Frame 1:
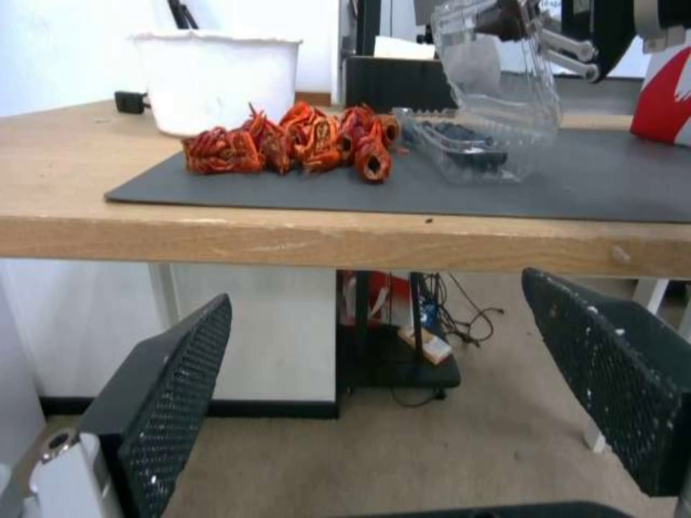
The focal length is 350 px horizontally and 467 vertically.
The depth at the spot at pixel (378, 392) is 128.8 cm.
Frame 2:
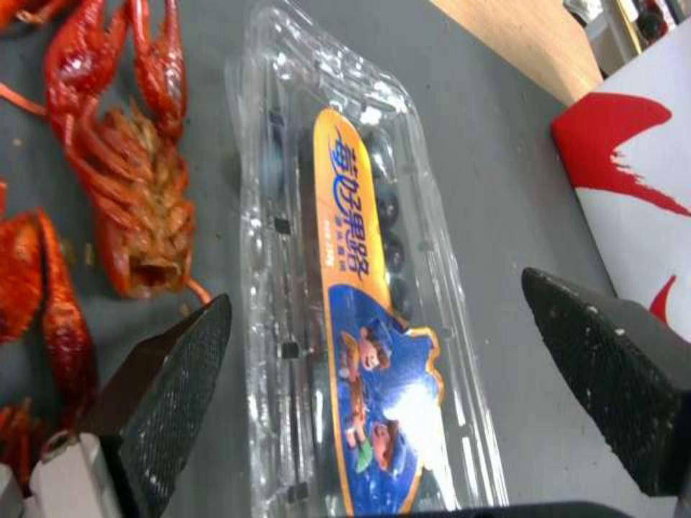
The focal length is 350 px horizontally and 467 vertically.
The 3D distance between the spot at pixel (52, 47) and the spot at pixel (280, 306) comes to 10.1 cm.
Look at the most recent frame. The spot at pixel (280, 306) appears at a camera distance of 14.8 cm.
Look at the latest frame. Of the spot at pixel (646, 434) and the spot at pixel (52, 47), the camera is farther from the spot at pixel (52, 47).
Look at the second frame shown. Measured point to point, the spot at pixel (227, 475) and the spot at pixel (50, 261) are 7.8 cm apart.
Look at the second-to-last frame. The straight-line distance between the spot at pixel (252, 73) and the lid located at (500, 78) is 27.9 cm.
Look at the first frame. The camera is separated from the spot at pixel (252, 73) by 42.1 cm.
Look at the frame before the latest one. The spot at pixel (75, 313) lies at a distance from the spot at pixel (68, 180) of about 100.9 cm.
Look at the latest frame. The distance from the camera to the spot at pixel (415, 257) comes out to 21.6 cm.
